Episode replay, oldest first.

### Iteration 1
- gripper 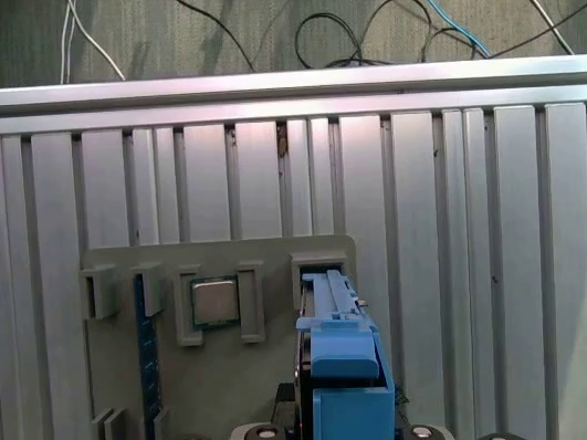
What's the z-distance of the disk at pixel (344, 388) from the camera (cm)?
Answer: 11.4 centimetres
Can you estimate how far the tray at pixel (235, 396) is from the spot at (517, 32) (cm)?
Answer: 124.0 centimetres

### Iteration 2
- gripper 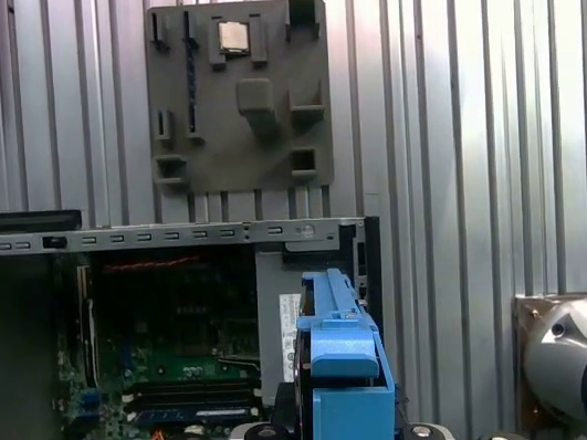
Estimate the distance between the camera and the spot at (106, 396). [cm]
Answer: 50.9 centimetres
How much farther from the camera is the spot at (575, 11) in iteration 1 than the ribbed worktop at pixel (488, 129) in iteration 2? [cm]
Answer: 64.9 centimetres
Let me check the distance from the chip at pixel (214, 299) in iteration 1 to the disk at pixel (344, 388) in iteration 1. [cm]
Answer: 21.9 centimetres
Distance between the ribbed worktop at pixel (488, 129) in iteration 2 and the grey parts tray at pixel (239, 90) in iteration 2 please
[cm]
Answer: 31.1 centimetres
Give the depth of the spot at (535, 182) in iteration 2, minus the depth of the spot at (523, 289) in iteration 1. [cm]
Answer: 18.2 centimetres
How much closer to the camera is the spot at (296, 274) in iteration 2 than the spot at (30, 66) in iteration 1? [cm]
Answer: 85.8 centimetres
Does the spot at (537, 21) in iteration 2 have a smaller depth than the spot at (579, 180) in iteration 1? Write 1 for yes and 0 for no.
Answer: 0
